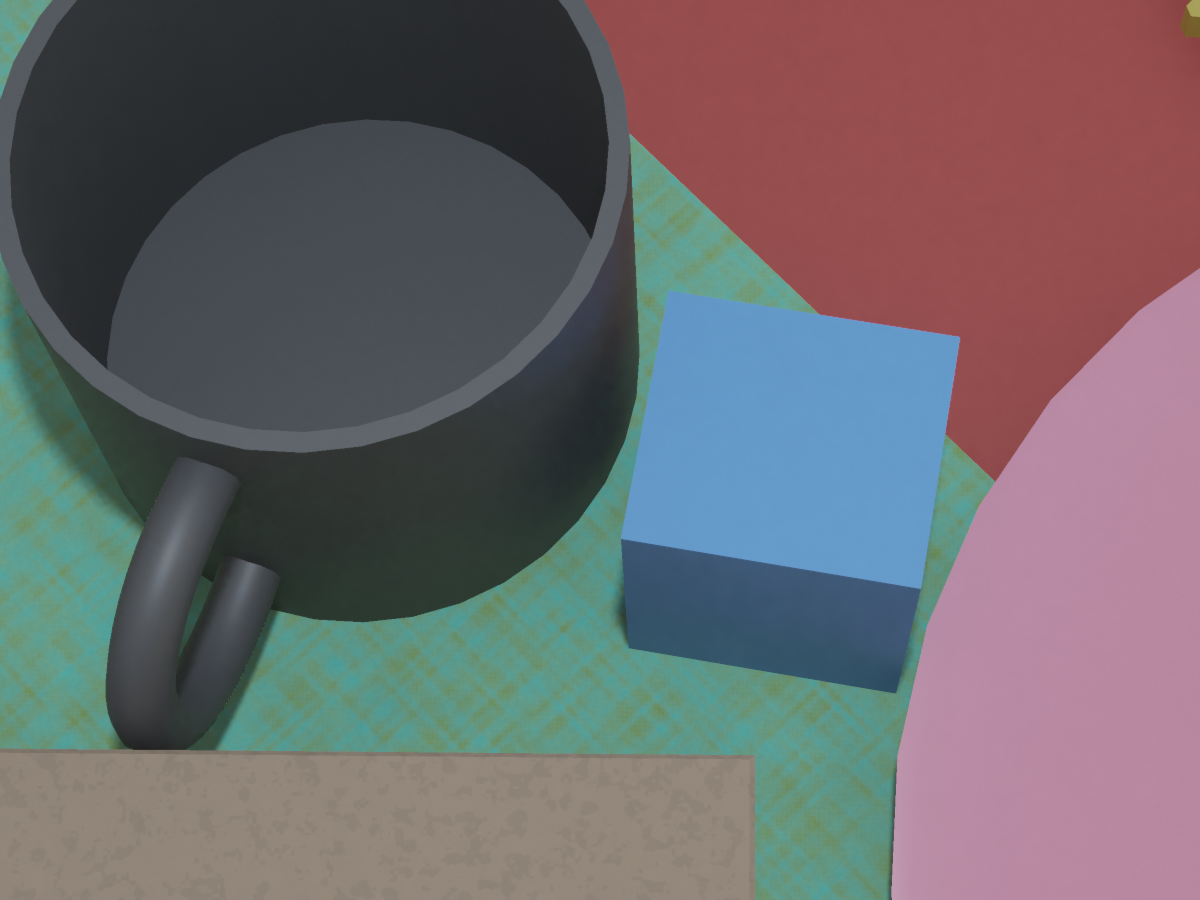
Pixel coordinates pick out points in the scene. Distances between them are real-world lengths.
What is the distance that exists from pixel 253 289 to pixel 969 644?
0.436ft

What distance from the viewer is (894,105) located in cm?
51.2

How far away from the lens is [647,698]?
474mm

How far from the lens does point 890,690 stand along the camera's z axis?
1.550 feet

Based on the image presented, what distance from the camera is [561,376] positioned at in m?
0.42

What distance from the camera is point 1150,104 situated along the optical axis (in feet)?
1.68

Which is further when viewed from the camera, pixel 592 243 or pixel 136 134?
pixel 136 134

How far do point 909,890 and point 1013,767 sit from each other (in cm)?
2.6

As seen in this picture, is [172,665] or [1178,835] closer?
[172,665]

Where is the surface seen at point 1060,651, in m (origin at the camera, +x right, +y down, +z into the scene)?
(0.071, 0.031, 0.462)

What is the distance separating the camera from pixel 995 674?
0.46m

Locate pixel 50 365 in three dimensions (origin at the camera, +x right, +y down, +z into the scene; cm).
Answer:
(-9.2, -1.4, 49.7)

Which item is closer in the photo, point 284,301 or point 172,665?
point 172,665

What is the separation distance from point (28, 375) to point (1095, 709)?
183 mm

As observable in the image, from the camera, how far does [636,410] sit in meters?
0.49

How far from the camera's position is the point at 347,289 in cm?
49.6

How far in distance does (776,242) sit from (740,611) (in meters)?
0.08
